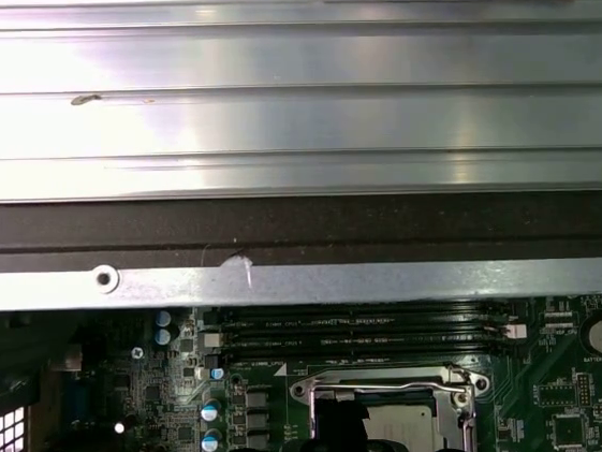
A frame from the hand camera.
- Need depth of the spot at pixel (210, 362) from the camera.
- 19.9 centimetres
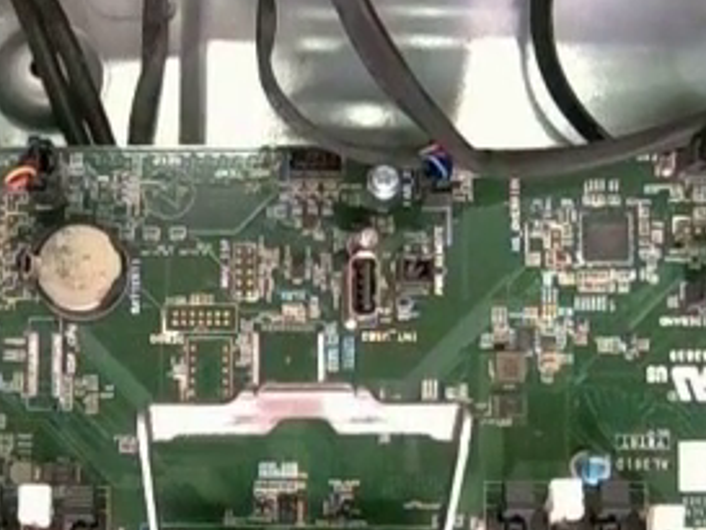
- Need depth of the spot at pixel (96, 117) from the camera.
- 25.6 centimetres
